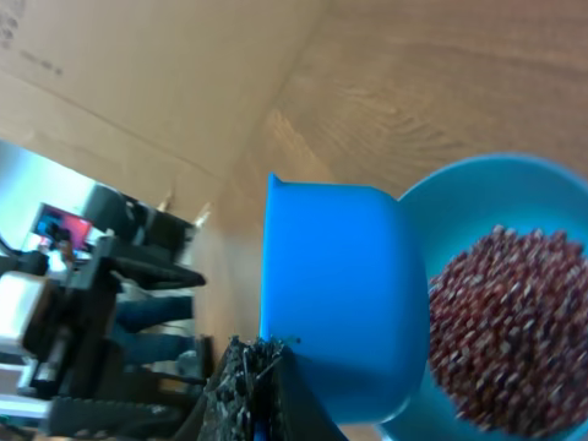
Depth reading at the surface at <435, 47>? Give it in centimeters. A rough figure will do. 50 centimeters
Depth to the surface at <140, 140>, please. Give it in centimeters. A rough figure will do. 90 centimeters
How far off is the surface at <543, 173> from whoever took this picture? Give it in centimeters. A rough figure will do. 20 centimeters
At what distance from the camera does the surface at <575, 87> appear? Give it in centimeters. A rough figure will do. 32 centimeters
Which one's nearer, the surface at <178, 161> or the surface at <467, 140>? the surface at <467, 140>
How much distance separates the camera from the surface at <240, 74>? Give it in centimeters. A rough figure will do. 88 centimeters
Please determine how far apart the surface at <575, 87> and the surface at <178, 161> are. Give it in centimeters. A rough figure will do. 80 centimeters
